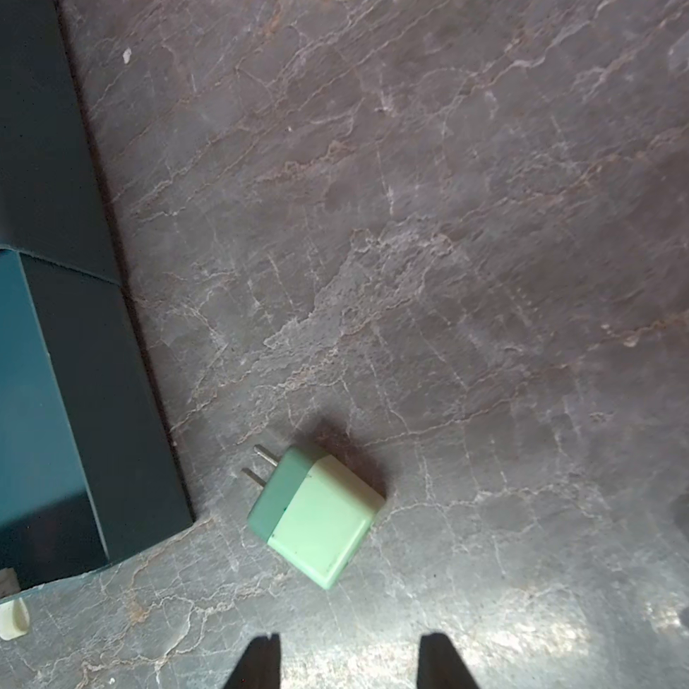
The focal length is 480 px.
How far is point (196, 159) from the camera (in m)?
0.247
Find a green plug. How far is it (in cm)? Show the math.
Position in the image: (313, 524)
Edges: (271, 546), (337, 459)
Apparent span = √((337 − 271)² + (546 − 459)²) = 109 px
Real span ≈ 4.4 cm
Depth = focal length × real span / apparent span = 480 × 4.4 / 109 = 19.4 cm
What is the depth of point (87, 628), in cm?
26.3
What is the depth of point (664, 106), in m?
0.184
